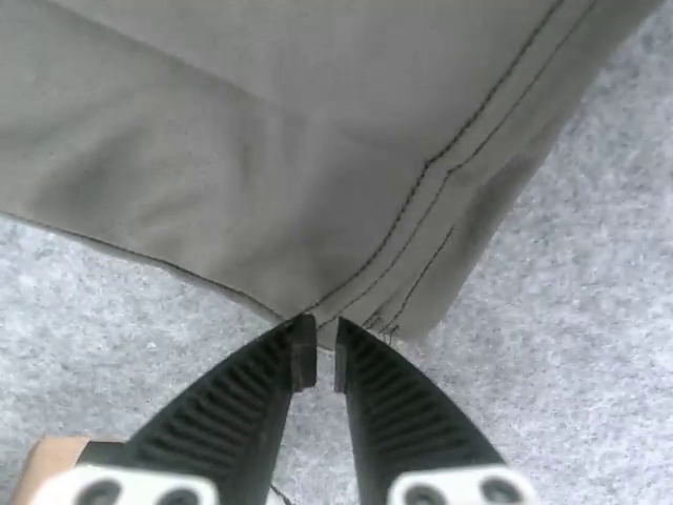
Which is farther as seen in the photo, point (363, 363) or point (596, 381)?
point (596, 381)

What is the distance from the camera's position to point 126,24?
0.116 m

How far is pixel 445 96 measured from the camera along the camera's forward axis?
0.118 meters

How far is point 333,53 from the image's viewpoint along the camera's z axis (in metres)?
0.115

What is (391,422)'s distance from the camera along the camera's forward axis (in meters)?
0.092

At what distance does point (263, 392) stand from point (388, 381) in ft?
0.088

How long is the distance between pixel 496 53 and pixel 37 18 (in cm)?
11.2

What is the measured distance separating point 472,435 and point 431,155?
7.0 cm

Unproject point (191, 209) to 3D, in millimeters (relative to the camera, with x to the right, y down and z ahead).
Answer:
(-43, -12, 134)

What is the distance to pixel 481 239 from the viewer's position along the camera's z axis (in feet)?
0.439

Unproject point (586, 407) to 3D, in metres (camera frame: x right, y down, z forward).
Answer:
(0.079, 0.051, 0.157)

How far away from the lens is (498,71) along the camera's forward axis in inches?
4.56

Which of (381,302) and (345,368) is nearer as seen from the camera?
(345,368)

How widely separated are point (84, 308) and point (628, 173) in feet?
0.531

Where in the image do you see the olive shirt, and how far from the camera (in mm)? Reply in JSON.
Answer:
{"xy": [263, 136], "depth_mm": 125}

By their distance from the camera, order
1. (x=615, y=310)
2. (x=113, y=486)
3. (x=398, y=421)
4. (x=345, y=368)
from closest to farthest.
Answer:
1. (x=113, y=486)
2. (x=398, y=421)
3. (x=345, y=368)
4. (x=615, y=310)

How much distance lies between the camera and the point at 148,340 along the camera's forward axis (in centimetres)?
15.2

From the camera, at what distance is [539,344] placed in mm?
147
